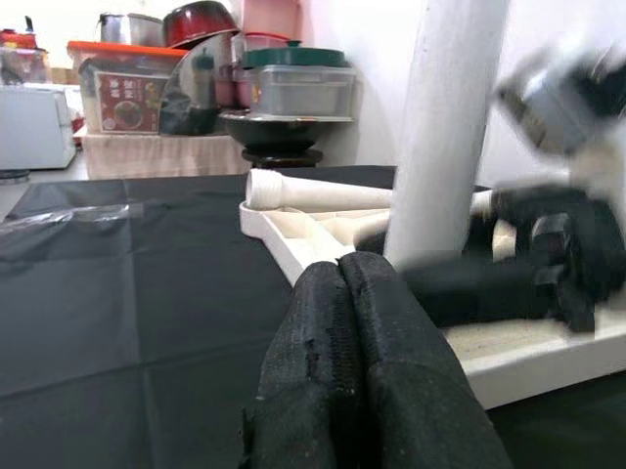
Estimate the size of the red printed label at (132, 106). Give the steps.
True size ≈ 15.6 cm
Edges: (132, 74), (132, 131)
Apparent size = 131 - 74 = 57 px
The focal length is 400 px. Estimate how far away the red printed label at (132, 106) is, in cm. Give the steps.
Depth = focal length × true size / apparent size = 400 × 15.6 / 57 = 109.5 cm
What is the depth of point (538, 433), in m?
0.228
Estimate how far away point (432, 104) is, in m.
0.125
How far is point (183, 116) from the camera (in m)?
1.208
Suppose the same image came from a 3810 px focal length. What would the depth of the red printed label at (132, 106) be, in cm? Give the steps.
Depth = focal length × true size / apparent size = 3810 × 15.6 / 57 = 1042.7 cm
